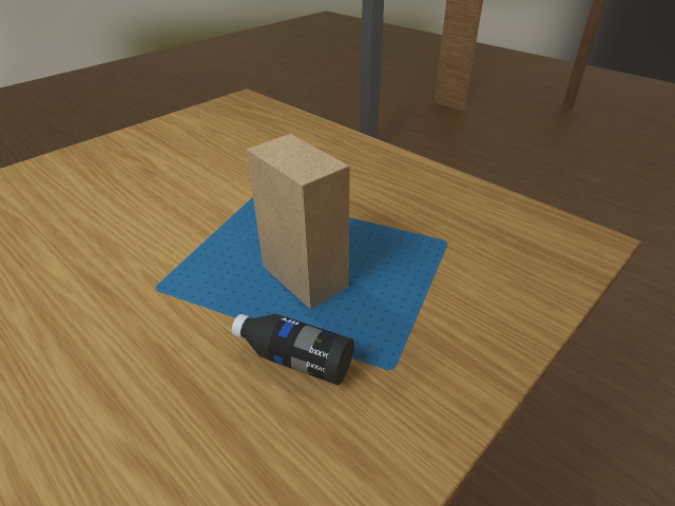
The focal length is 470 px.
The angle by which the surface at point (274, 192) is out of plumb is 0 deg.
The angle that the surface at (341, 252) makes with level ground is 90 deg.
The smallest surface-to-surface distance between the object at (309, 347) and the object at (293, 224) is 2.3 in.
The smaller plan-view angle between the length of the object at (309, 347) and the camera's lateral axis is 24 deg.
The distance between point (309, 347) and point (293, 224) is 6.3 in.
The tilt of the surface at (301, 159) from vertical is 90 deg.
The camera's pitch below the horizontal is 39 deg.
